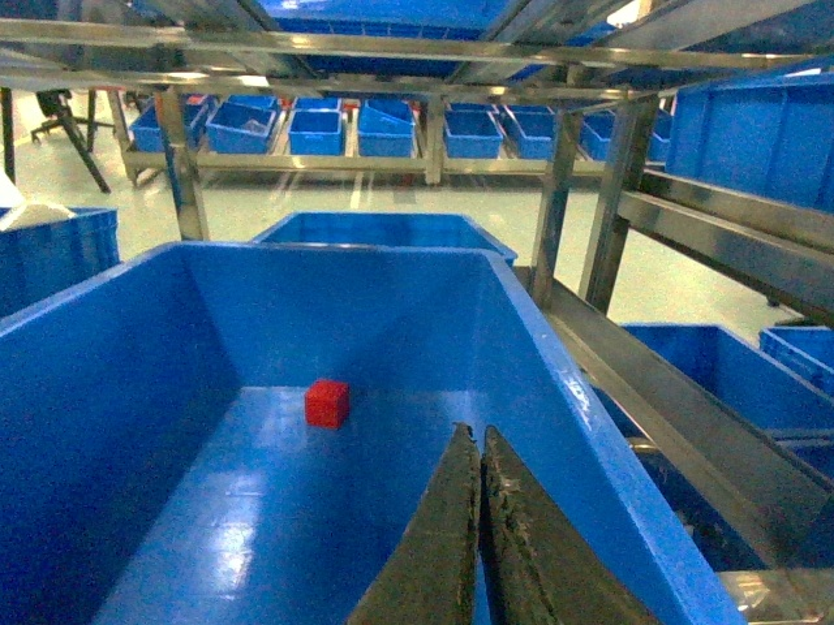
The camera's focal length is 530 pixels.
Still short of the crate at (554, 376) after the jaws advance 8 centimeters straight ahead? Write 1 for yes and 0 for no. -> 1
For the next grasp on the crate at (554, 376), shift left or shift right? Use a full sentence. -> To bring the tool in line with the crate at (554, 376), nudge it right.
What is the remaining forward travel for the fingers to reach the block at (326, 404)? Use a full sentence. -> Ignoring sideways offset, the block at (326, 404) is ahead of the fingertips along the approach axis by 13.2 inches.
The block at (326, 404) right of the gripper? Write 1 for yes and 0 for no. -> 0
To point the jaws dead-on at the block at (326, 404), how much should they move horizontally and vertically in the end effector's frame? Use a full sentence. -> The in-plane displacement from the gripper axis to the block at (326, 404) amounts to 4.5 inches to the left and 10.3 inches down.
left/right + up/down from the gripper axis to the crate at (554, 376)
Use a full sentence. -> The alignment correction needed for the crate at (554, 376) in the tool frame is 2.2 inches to the right and 3.6 inches down.
